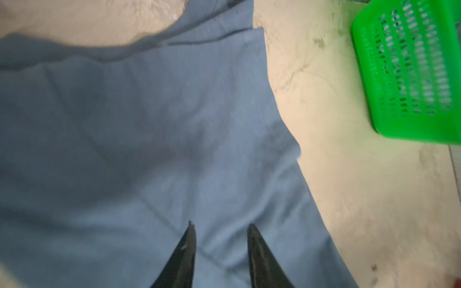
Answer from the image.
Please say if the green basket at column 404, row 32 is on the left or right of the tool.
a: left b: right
b
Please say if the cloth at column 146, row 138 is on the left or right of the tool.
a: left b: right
a
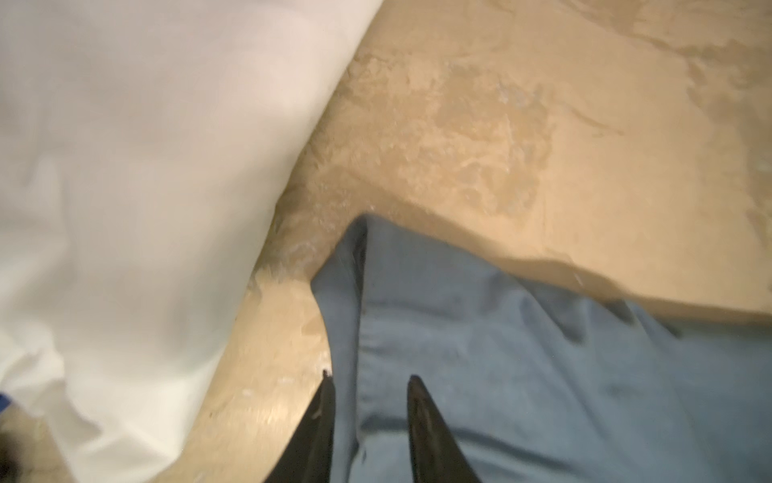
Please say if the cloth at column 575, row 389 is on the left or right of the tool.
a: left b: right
b
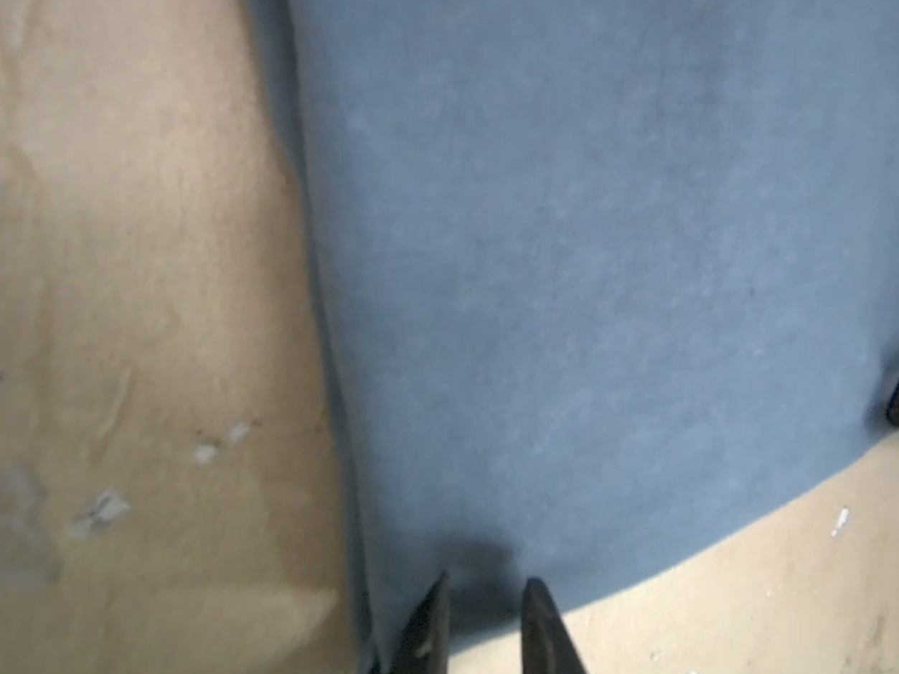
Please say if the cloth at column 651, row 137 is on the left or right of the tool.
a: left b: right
b
